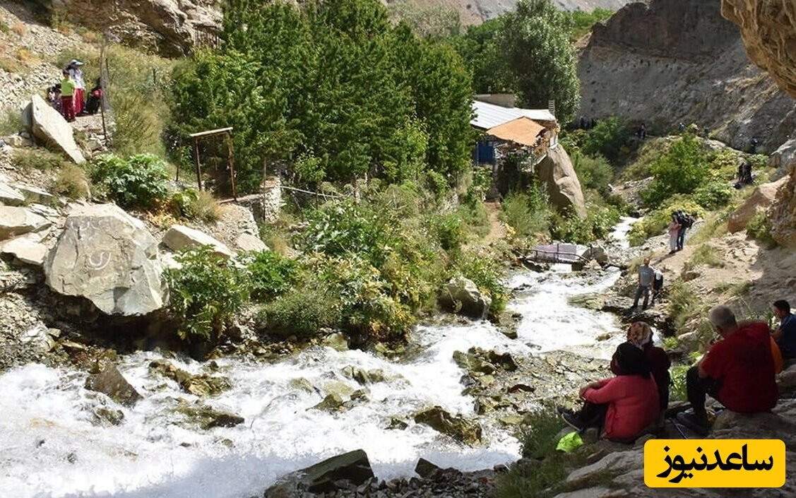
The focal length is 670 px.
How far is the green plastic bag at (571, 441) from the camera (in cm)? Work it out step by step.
Edges: (555, 450), (580, 434)
Physical size: about 30.2 cm
Size in the image = sqrt((580 - 555)^2 + (450 - 434)^2) = 30 px
Depth = focal length * physical size / size in the image = 670 * 30.2 / 30 = 674.5 cm
